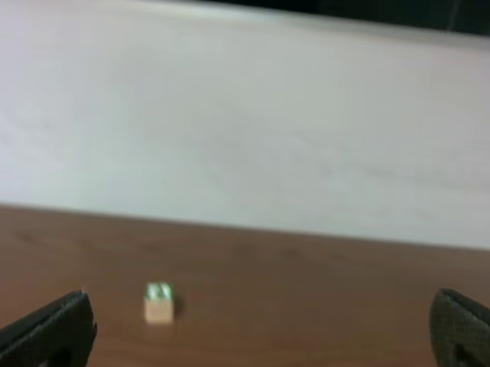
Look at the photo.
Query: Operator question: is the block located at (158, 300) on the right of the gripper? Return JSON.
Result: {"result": false}
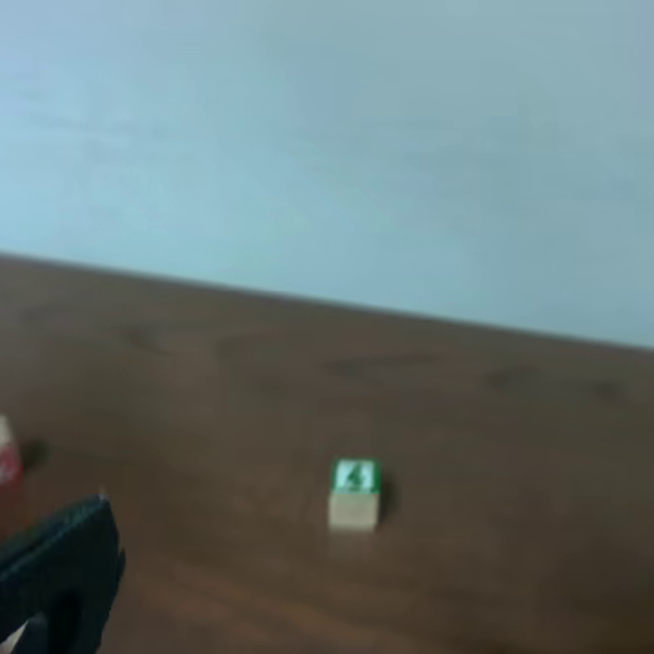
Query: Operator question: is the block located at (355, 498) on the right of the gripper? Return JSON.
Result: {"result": false}
